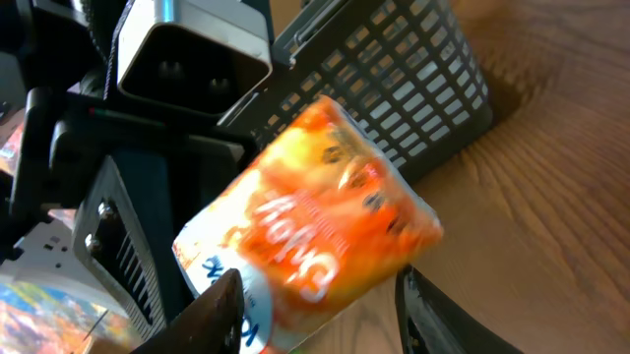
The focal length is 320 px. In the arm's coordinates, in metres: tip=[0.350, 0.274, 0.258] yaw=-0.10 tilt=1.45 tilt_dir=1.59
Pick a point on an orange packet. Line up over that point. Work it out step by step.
Orange packet: at (318, 222)
Where the gripper would land: (311, 292)
Offset right in the image ~ 0.014 m
Offset up in the image ~ 0.010 m
Image right, in the arm's axes = (cos(yaw), sin(yaw)) = (cos(-0.10), sin(-0.10)) = (0.995, -0.100)
Image up, in the arm's axes = (-sin(yaw), cos(yaw)) = (0.100, 0.995)
Move = offset right * image right + offset up * image up = 0.014 * (0.995, -0.100) + 0.010 * (0.100, 0.995) = (0.015, 0.009) m
Target = tip + move = (0.350, 0.274) + (0.015, 0.009) = (0.365, 0.283) m
Length of the move = sqrt(0.015**2 + 0.009**2) = 0.017 m
Lined up before the move (within 0.02 m)? 0.017 < 0.02, so yes
